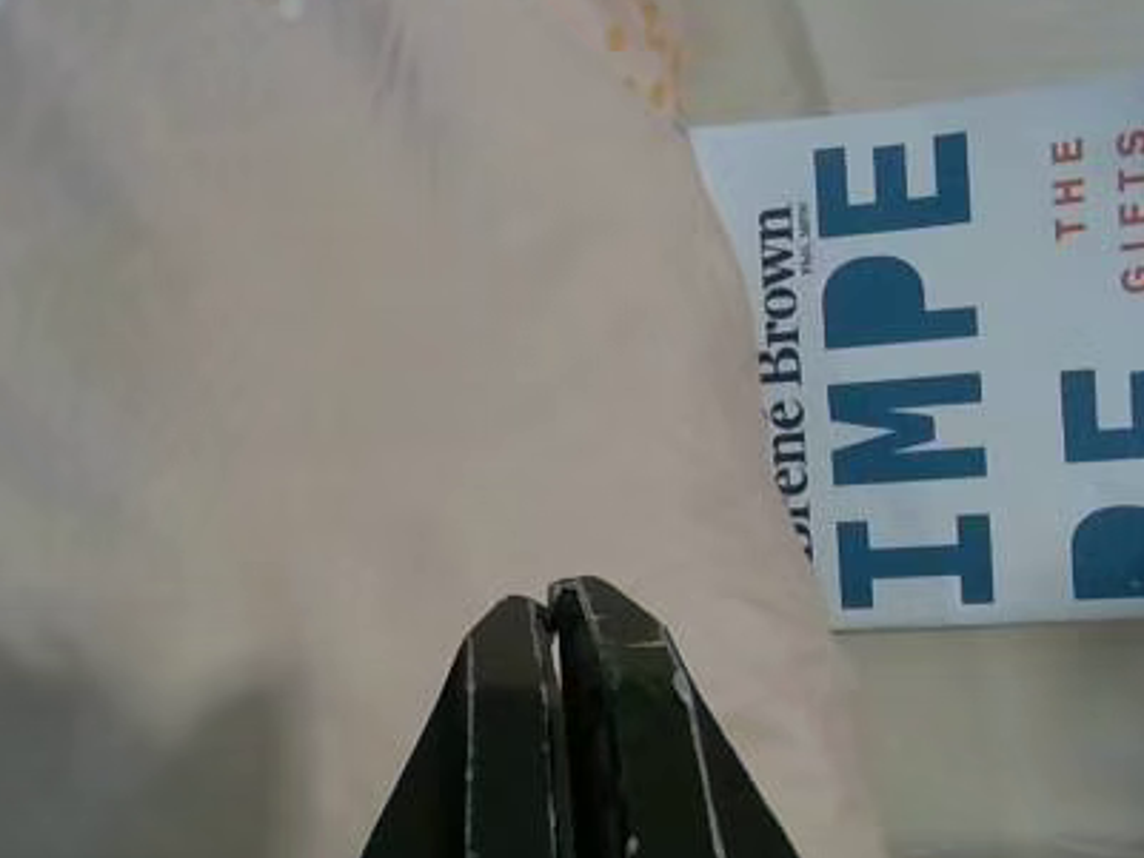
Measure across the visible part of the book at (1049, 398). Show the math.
Real size ≈ 14.6 cm
Edges: (1034, 91), (1060, 618)
Apparent size = √((1060 - 1034)² + (618 - 91)²) = 528 px
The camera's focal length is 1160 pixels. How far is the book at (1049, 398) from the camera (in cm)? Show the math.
Depth = focal length × real size / apparent size = 1160 × 14.6 / 528 = 32.1 cm
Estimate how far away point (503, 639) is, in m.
0.10
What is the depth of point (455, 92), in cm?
28.3
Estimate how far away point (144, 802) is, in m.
0.22
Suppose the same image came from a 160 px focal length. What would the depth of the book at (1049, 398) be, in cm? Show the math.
Depth = focal length × real size / apparent size = 160 × 14.6 / 528 = 4.4 cm
